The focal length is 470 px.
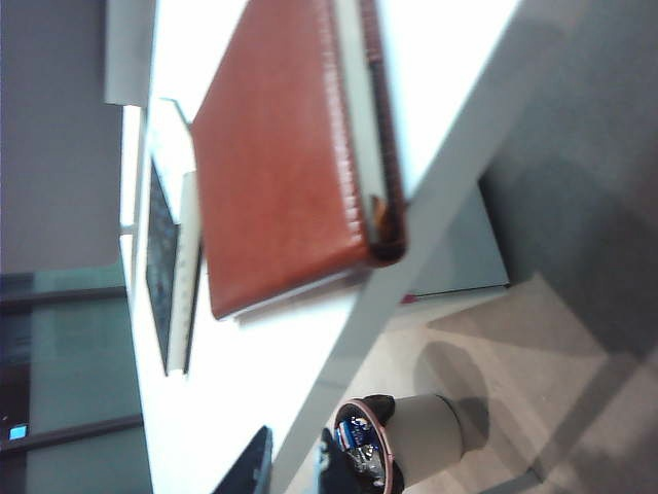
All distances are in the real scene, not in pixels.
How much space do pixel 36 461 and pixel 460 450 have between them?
275.8cm

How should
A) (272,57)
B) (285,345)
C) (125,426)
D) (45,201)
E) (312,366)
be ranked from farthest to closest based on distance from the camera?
1. (125,426)
2. (45,201)
3. (285,345)
4. (312,366)
5. (272,57)

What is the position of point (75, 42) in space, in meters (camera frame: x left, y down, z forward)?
(0.384, -0.300, 0.694)

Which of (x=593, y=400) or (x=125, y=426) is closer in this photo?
(x=593, y=400)

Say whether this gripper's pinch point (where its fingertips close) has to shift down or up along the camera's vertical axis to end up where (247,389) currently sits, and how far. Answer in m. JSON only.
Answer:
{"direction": "down", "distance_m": 0.062}

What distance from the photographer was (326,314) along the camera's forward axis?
215mm

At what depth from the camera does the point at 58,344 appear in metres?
3.298

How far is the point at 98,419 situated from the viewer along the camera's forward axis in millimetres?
3047

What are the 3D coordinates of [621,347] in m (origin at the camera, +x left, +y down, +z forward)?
(-0.515, 0.183, 0.844)

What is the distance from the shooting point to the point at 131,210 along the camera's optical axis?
977mm

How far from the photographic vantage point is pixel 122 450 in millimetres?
2979

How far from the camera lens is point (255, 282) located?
0.761 ft

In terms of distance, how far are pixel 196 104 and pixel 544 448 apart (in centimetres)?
98.7

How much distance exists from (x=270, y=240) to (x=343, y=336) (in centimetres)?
5.4

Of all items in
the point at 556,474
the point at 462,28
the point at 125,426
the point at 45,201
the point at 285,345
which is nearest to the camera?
the point at 462,28

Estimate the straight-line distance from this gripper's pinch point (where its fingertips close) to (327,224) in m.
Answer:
0.081

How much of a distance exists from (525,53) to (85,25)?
741 mm

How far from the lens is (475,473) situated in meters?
1.191

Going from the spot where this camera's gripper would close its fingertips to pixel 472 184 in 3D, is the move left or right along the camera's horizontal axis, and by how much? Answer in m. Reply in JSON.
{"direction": "right", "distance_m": 0.057}

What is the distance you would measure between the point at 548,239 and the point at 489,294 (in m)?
0.169

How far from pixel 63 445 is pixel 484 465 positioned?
109.57 inches

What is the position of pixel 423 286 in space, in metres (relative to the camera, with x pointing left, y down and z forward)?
(-0.180, 0.083, 0.952)

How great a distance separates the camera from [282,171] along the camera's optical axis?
0.197 metres

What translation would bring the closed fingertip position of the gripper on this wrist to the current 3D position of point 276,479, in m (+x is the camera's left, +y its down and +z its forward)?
(0.028, 0.110, 0.200)

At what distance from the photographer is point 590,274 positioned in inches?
35.02

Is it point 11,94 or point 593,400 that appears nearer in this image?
point 11,94
